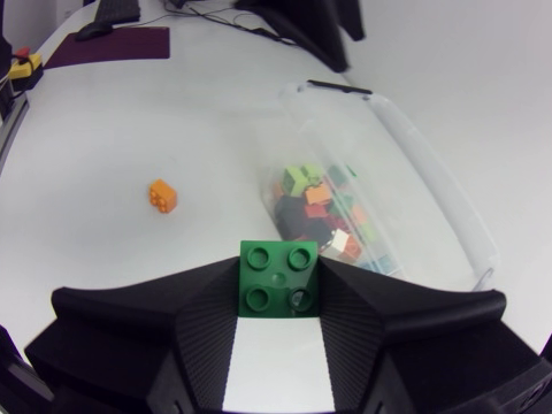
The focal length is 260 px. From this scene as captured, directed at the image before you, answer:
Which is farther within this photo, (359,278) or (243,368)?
(243,368)

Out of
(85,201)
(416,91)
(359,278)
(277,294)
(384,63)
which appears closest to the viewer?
(359,278)

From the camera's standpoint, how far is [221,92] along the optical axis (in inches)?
19.79

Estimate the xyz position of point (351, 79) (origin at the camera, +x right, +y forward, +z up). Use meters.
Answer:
(0.250, 0.773, 0.422)

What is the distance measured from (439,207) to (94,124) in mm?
537

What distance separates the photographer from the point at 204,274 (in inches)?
2.78

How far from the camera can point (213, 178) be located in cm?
37.4

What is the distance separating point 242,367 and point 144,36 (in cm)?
80.4

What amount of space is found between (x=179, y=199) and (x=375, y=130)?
295mm

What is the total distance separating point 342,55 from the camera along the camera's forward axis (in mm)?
139

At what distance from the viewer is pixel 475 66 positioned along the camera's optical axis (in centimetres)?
39.6

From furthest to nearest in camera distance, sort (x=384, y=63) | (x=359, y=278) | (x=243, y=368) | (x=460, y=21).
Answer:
(x=384, y=63), (x=460, y=21), (x=243, y=368), (x=359, y=278)

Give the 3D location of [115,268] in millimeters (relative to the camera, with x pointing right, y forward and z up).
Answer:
(-184, 255, -73)

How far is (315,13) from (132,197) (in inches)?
11.97

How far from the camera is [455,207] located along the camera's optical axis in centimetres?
26.7

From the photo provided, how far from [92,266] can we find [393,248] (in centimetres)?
30.7

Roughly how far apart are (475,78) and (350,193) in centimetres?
52.5

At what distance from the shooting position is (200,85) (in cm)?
49.7

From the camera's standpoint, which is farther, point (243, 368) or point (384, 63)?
point (384, 63)

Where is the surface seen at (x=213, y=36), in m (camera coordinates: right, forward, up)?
(-0.200, 0.673, 0.528)

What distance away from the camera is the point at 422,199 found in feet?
1.007

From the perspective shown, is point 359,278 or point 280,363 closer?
point 359,278

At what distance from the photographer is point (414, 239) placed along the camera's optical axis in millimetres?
322
